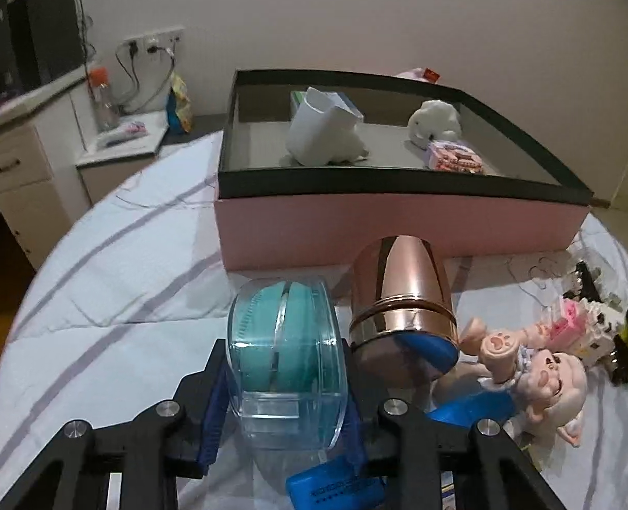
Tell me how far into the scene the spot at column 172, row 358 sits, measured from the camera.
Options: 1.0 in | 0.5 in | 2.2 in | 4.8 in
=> 4.8 in
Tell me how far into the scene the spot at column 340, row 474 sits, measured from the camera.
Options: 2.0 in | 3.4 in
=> 3.4 in
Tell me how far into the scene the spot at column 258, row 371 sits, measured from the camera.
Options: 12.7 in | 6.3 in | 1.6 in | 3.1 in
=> 3.1 in
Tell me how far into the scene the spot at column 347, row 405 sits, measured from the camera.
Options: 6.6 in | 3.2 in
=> 3.2 in
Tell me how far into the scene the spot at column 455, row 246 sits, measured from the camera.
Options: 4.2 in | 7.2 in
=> 7.2 in
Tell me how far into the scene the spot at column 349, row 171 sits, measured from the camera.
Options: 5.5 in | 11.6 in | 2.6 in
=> 5.5 in
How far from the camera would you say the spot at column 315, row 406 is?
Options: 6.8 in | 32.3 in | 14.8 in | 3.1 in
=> 3.1 in
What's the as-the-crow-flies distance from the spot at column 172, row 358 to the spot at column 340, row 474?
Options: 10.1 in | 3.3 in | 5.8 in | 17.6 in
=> 3.3 in
